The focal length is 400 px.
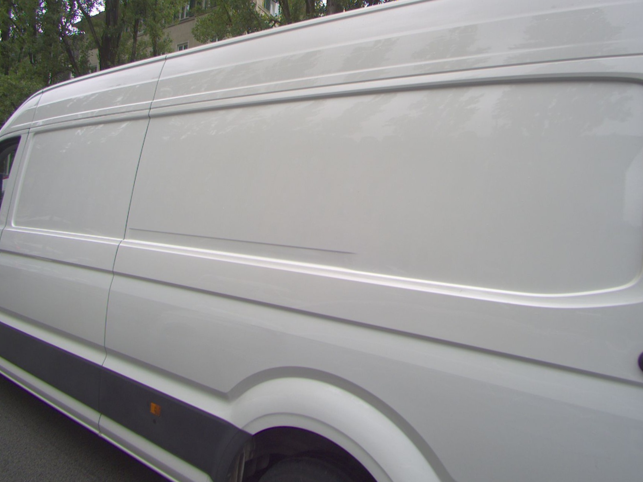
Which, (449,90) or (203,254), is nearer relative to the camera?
(449,90)

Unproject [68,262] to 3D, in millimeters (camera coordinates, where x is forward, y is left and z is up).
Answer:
(2502, 1567, -130)

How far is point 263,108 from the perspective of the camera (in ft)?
5.61

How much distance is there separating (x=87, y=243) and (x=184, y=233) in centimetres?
84

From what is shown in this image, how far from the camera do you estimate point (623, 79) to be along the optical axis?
1.00m

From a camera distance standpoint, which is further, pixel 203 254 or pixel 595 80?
pixel 203 254

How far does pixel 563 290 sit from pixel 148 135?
7.23 ft

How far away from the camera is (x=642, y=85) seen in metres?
0.99

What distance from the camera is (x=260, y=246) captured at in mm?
1543

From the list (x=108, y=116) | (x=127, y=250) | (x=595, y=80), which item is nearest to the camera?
(x=595, y=80)

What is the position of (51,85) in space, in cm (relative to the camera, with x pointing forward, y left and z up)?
(318, 210, 116)

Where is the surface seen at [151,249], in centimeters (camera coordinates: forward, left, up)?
(213, 90, -4)

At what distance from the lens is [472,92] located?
110 centimetres

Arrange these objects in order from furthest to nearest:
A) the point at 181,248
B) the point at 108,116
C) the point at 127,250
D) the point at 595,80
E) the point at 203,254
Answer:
the point at 108,116 > the point at 127,250 > the point at 181,248 > the point at 203,254 > the point at 595,80

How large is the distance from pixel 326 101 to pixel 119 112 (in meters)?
1.70

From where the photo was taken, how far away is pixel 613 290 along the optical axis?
42.3 inches

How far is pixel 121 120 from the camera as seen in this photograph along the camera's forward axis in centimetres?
251

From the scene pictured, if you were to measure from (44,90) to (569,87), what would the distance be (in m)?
3.70

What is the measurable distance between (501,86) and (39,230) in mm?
3031

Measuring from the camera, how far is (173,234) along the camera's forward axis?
2.08 meters

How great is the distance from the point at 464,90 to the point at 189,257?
1373mm

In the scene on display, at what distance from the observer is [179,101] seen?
2.23 metres
